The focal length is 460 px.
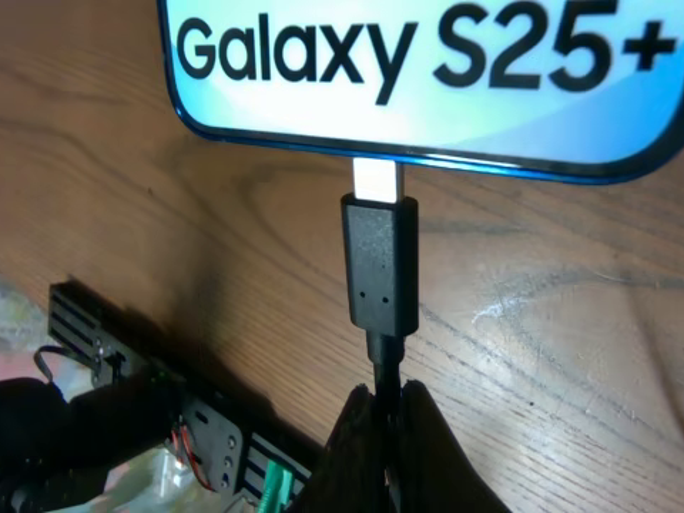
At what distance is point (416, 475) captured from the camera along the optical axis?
0.200ft

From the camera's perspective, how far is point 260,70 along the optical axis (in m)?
0.066

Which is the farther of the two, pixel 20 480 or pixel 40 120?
pixel 40 120

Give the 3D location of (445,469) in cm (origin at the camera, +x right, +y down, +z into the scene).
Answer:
(1.4, 2.9, 6.2)

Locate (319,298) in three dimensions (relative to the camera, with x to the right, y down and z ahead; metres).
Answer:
(-0.015, 0.029, 0.327)

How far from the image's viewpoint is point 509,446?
0.262 meters

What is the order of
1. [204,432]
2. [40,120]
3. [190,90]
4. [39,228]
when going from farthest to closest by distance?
[39,228] → [40,120] → [204,432] → [190,90]

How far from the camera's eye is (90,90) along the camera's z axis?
453mm

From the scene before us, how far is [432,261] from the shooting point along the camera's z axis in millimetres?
274

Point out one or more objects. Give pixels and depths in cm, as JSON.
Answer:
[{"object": "limp charger", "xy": [381, 278], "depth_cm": 7.8}]

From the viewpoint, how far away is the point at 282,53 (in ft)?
0.206

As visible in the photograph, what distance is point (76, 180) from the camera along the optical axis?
1.611ft

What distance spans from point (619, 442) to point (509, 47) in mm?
248

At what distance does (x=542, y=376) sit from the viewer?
0.805 ft

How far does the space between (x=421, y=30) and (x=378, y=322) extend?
0.156 ft

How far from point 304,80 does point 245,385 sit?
354 millimetres

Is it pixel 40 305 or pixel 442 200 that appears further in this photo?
pixel 40 305

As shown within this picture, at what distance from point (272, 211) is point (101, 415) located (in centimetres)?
19.1
